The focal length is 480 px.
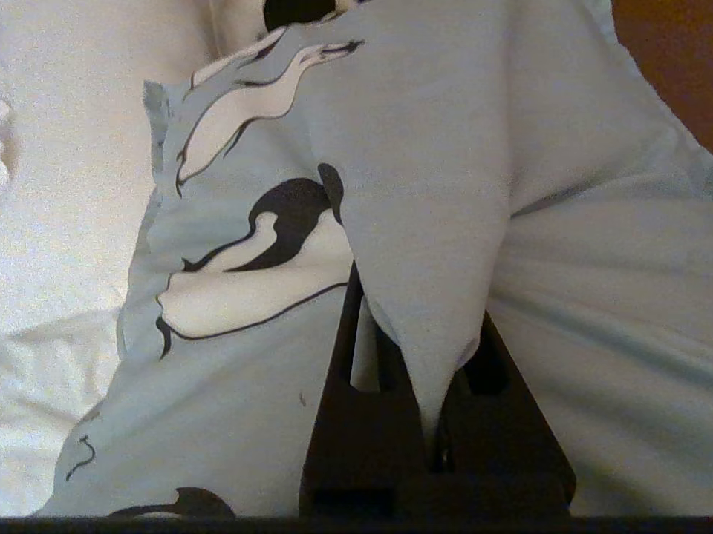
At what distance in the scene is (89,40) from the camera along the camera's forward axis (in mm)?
749

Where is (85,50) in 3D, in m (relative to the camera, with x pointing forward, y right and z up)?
(0.742, -0.410, 0.329)

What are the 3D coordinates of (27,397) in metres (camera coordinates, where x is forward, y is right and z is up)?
(0.673, -0.452, -0.180)

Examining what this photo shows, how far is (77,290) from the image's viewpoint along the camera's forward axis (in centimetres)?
67.1

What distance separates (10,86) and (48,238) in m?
0.28

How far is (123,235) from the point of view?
2.166 ft

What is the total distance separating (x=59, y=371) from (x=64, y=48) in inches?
19.05

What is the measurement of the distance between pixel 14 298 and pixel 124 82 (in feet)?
1.12

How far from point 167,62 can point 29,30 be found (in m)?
0.23

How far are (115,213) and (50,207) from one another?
0.08 m

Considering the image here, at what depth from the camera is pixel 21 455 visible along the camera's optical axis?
0.63 metres

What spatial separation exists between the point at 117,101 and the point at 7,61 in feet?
0.76

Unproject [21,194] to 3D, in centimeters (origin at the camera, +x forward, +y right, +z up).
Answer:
(66.1, -45.1, 9.7)

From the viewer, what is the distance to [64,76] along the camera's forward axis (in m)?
0.72

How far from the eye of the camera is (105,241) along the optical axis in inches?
25.99

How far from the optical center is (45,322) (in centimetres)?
68.3

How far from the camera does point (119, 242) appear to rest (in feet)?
2.17

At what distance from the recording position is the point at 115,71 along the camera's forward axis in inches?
28.67
